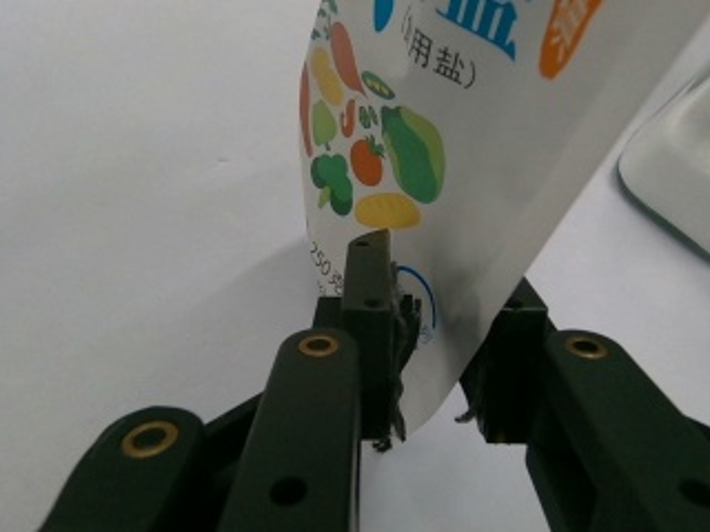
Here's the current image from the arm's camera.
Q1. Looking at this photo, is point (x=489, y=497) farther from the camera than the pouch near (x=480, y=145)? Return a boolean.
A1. true

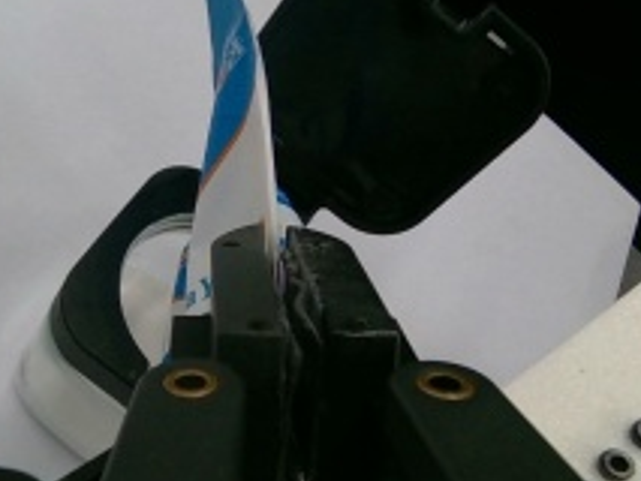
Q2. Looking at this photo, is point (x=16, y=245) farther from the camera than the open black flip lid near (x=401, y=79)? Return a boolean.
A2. true

